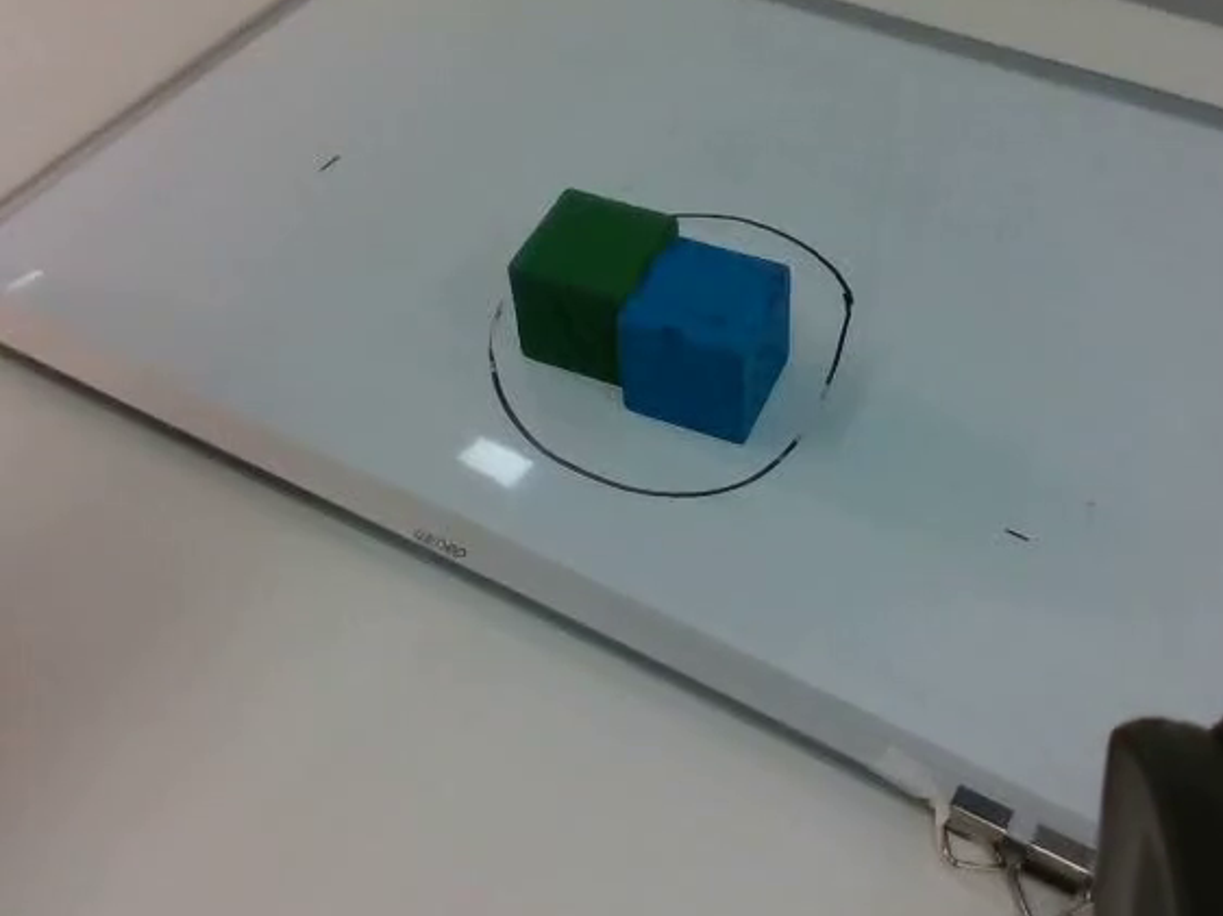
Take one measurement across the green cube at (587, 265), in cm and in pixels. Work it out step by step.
True size ≈ 6.7 cm
Opposite edges: (548, 363), (613, 201)
Size in the image = sqrt((613 - 548)^2 + (363 - 201)^2) = 175 px
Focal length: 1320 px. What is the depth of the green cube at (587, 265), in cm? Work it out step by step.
Depth = focal length * true size / size in the image = 1320 * 6.7 / 175 = 50.5 cm
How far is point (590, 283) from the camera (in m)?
0.484
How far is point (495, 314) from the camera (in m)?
0.549
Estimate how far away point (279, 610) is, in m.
0.457
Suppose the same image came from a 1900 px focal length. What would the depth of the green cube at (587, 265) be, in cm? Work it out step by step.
Depth = focal length * true size / size in the image = 1900 * 6.7 / 175 = 72.7 cm
